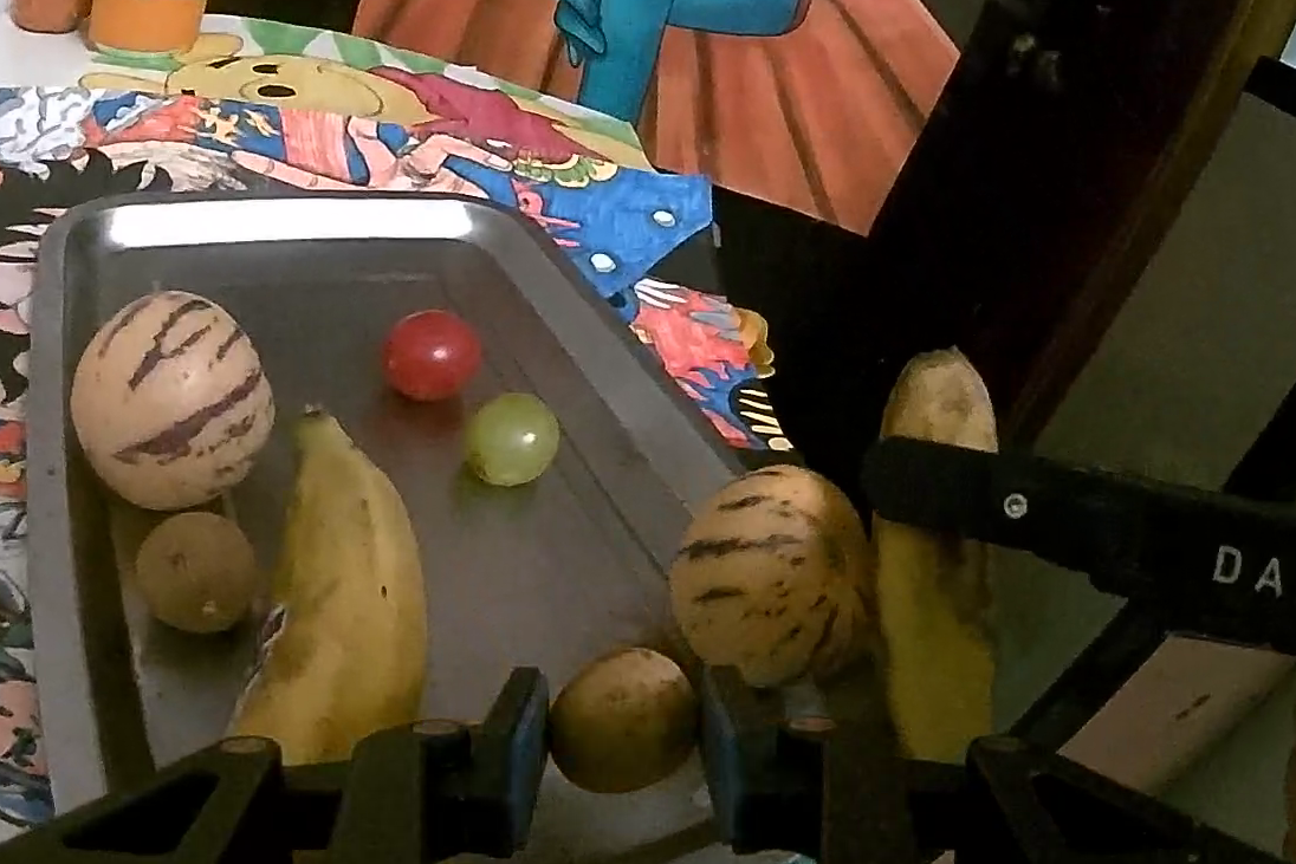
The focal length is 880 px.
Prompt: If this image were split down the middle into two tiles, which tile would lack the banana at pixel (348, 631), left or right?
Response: right

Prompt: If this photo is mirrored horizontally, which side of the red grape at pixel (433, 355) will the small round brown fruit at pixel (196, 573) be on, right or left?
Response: right

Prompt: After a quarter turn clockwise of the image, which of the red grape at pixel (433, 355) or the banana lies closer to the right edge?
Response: the red grape

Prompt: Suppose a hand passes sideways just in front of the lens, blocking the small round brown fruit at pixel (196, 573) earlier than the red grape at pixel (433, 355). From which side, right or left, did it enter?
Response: left

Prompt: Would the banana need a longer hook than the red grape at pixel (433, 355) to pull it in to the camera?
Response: no

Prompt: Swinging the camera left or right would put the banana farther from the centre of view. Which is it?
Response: right

